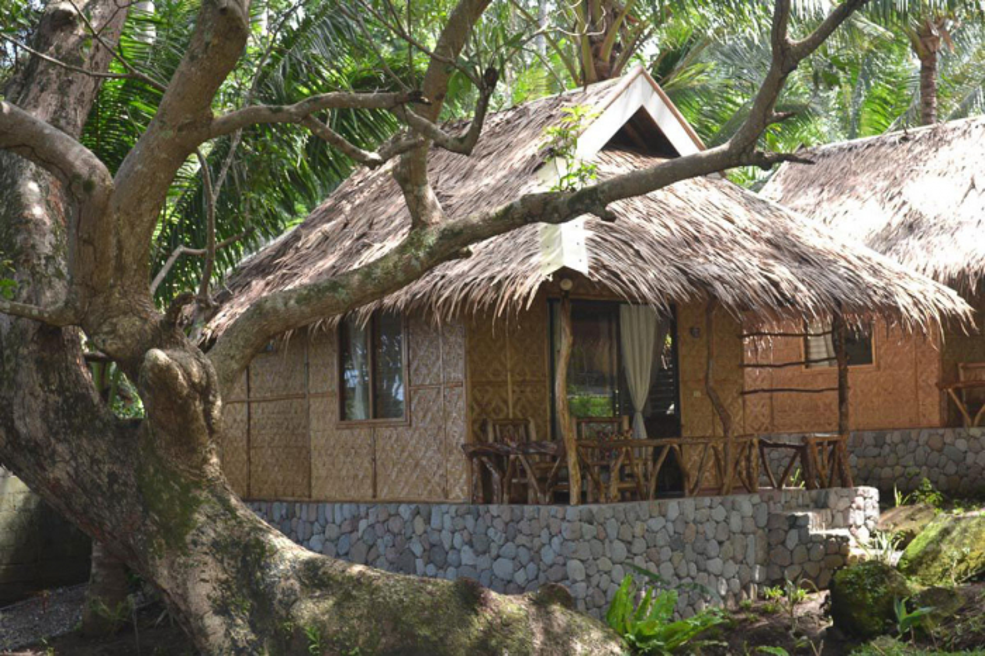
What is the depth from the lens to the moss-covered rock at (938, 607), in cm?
845.3
